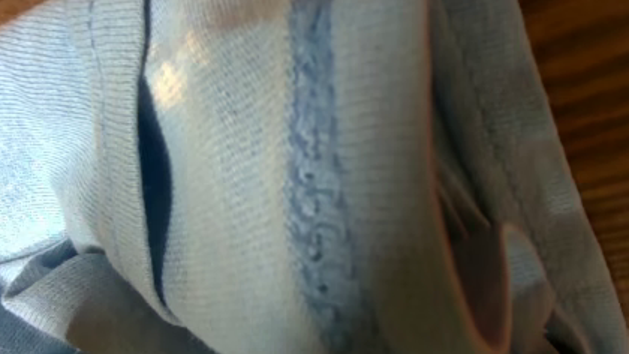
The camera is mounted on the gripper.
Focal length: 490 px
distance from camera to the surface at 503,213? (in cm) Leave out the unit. 7.3
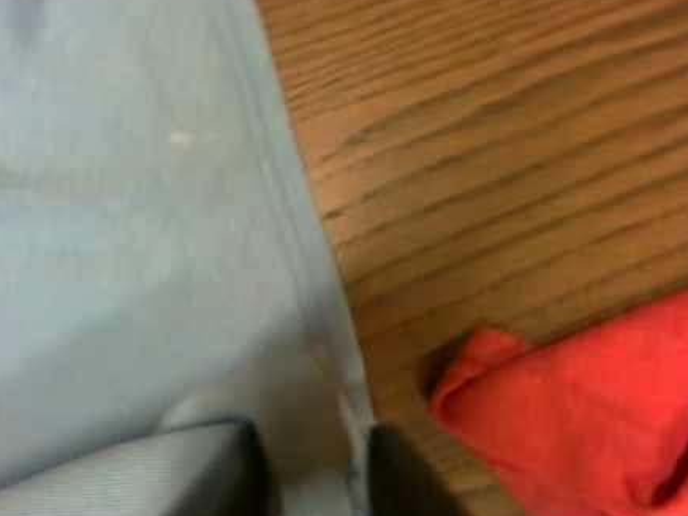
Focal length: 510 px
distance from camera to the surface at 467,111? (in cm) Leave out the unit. 16.5
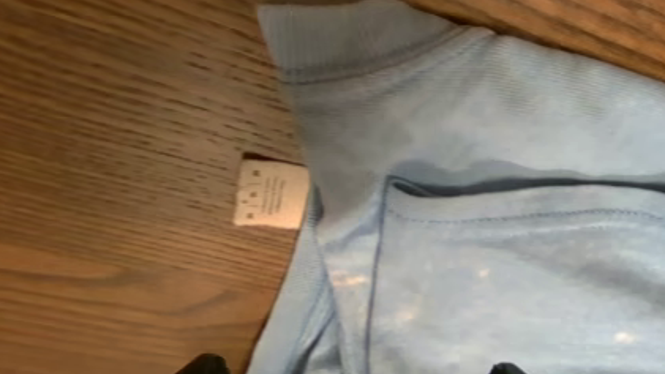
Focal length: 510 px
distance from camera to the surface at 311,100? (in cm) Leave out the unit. 14.9
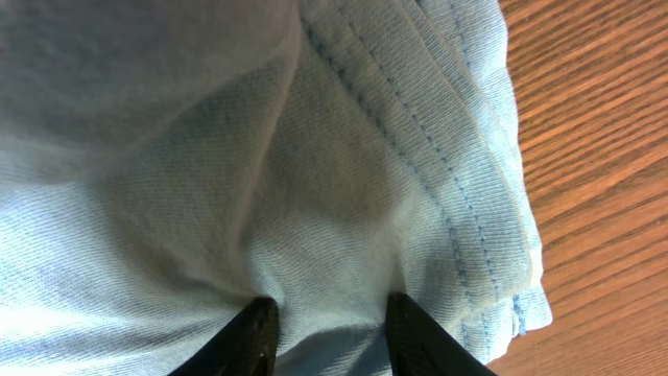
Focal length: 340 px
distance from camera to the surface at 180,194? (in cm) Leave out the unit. 7.0
